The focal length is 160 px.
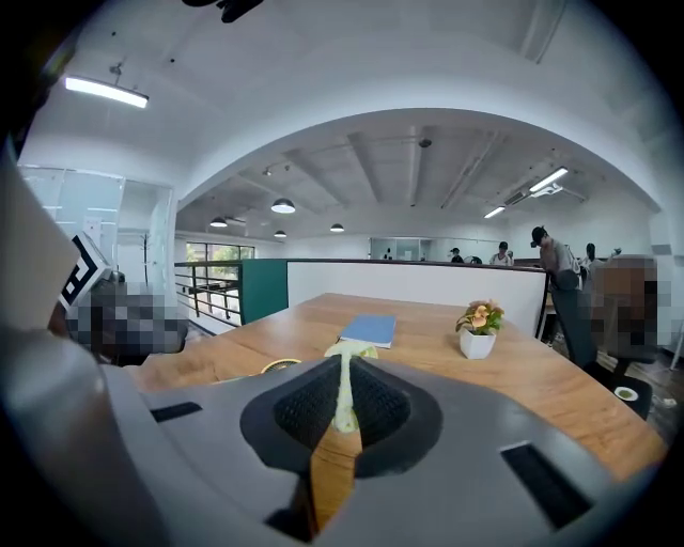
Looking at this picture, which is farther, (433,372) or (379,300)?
(379,300)

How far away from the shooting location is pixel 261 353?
342mm

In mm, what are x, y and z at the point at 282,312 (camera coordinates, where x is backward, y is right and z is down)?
(-644, -260, 147)

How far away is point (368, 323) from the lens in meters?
0.546

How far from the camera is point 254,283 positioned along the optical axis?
1439 millimetres

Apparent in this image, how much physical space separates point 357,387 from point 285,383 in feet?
0.159

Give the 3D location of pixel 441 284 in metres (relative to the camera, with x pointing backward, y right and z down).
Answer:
(-0.850, 0.558, 0.043)

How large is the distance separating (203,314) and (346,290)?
2757mm

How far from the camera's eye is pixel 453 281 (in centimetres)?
82.5

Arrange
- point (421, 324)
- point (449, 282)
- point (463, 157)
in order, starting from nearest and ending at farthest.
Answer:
point (421, 324) → point (449, 282) → point (463, 157)

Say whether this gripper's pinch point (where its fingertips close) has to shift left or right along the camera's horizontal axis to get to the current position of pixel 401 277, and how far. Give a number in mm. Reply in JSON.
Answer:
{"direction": "right", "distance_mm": 341}

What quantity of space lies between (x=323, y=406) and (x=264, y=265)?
1468mm

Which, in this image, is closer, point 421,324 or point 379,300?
point 421,324

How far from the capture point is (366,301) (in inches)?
34.80

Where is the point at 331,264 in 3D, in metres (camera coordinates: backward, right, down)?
(-1.079, -0.088, -0.086)

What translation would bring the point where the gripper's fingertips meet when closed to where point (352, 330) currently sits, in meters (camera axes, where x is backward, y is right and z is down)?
(-0.385, 0.030, 0.114)

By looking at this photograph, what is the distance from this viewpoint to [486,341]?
0.300 metres

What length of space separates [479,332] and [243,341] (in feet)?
1.980

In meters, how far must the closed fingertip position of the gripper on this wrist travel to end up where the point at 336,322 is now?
0.486

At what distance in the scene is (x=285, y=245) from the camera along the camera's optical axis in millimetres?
5552

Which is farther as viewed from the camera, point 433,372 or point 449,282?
point 449,282

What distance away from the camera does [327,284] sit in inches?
43.35

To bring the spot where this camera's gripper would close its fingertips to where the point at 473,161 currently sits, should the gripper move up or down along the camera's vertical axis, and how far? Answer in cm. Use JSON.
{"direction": "up", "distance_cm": 260.1}

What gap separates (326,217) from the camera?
5.345 meters

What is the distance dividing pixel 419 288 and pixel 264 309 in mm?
1316

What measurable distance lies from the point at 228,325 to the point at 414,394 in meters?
2.549

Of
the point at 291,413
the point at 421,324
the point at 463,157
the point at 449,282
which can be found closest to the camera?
the point at 291,413
